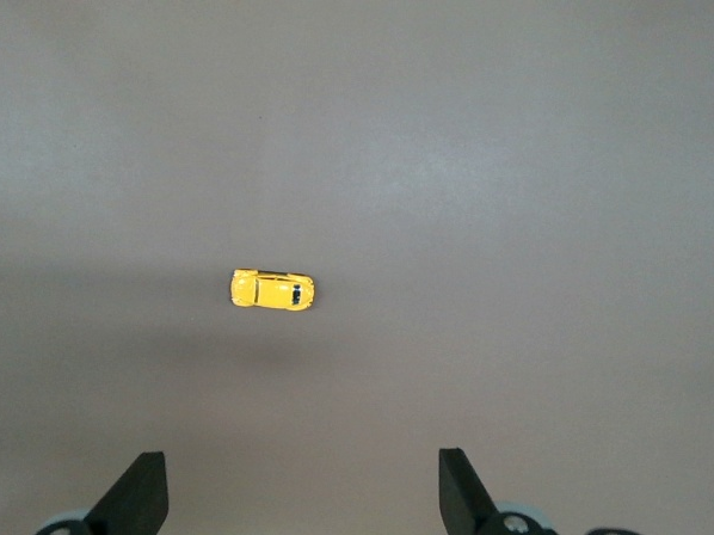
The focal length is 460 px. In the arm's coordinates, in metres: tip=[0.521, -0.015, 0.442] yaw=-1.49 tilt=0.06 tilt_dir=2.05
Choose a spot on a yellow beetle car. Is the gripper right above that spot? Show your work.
Yellow beetle car: at (288, 291)
Spot straight below the gripper: (342, 286)
Offset right in the image ≈ -0.065 m
Offset up in the image ≈ -0.001 m
Image right, in the arm's axes = (cos(yaw), sin(yaw)) = (cos(-1.49), sin(-1.49)) = (0.081, -0.997)
Image up, in the arm's axes = (-sin(yaw), cos(yaw)) = (0.997, 0.081)
Move = offset right × image right + offset up × image up = -0.065 × (0.081, -0.997) + (-0.001) × (0.997, 0.081) = (-0.006, 0.065) m
Goal = tip + move = (0.521, -0.015) + (-0.006, 0.065) = (0.515, 0.050) m
Length of the move = √((-0.006)² + 0.065²) = 0.065 m
Lined up (within 0.02 m)? 0.065 ≥ 0.02, so no
